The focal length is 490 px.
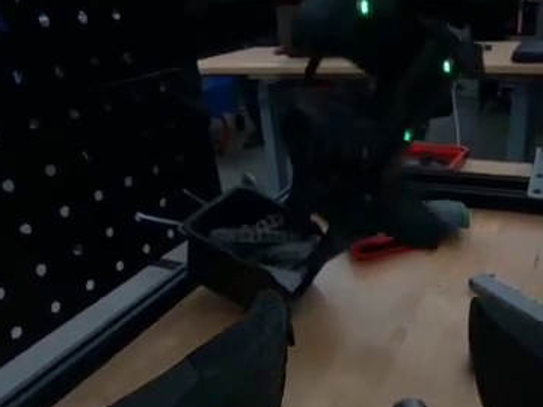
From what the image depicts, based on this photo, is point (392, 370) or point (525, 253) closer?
point (392, 370)

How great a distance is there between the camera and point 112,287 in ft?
1.406

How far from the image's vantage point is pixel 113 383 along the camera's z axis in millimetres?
375

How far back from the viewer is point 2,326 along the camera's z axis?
34.8 cm

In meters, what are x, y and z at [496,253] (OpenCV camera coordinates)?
(0.232, 0.051, 0.477)

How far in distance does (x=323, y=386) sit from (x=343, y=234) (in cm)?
12.1

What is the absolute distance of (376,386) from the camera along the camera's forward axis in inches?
13.09

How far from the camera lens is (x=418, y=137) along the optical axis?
0.380m

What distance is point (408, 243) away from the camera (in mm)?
348

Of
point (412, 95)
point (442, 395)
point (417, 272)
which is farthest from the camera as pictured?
point (417, 272)

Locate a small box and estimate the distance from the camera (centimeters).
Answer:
(249, 241), 43.0 centimeters

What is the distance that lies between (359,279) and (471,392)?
0.171m

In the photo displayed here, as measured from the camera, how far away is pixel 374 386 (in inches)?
13.10

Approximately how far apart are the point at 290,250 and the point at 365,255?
11.7 cm

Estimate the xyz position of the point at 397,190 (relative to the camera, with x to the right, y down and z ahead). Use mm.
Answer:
(94, -10, 358)

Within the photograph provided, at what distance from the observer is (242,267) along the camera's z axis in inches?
15.76

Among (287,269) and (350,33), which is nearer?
(350,33)

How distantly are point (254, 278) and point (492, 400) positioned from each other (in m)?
0.319
